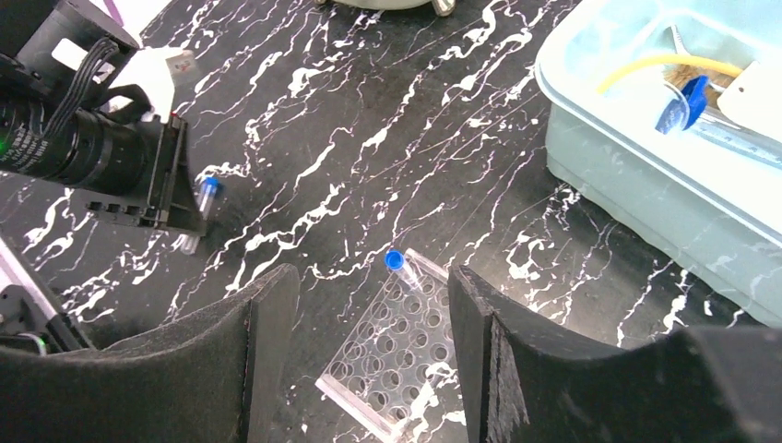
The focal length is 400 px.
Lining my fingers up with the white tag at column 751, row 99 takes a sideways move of thirty centimetres to the right.
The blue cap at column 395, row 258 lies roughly thirteen centimetres from the fingertips.
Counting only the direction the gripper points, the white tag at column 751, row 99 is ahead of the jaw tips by nineteen centimetres.
